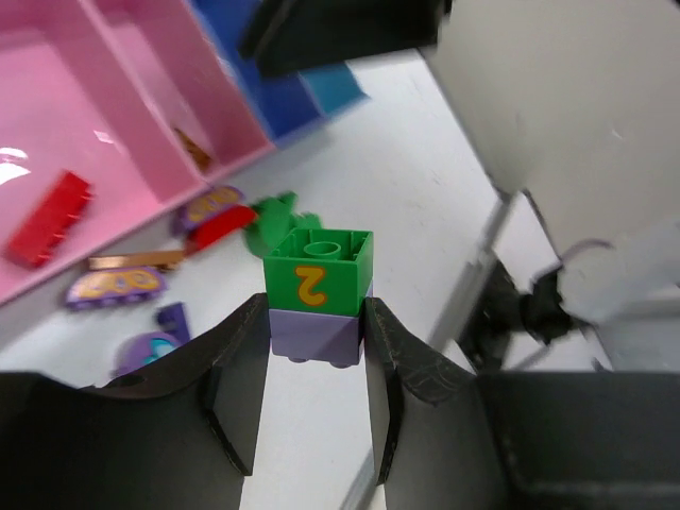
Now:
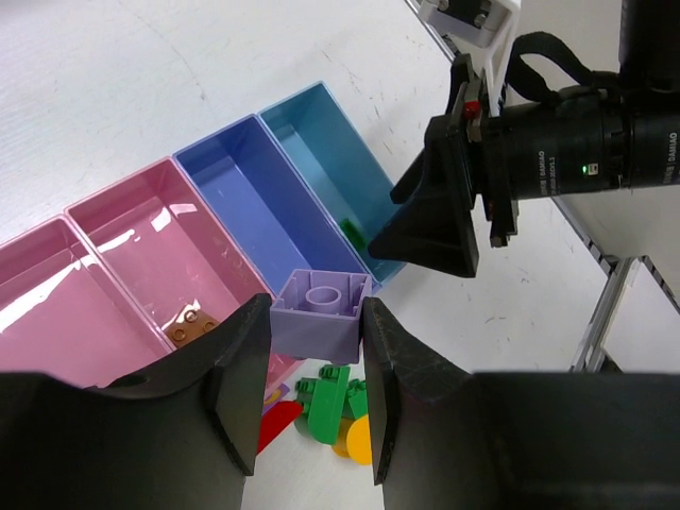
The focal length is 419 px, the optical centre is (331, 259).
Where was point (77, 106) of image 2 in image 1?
out of view
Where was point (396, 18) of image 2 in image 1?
out of view
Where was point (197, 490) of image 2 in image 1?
on the gripper
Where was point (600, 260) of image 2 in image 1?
[492, 186]
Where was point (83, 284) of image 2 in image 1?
[54, 65]
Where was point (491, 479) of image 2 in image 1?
on the gripper
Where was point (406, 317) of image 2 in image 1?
[341, 182]
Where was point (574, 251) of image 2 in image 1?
[474, 172]
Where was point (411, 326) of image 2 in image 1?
[345, 191]
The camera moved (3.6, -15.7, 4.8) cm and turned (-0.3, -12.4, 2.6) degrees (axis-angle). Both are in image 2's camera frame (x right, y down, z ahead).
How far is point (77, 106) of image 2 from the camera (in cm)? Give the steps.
Same point in image 1: out of view, so can't triangulate
Depth by eye ≈ 32.3 cm
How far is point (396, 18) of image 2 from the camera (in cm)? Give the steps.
Same point in image 1: out of view, so can't triangulate
Depth by eye ≈ 52.3 cm
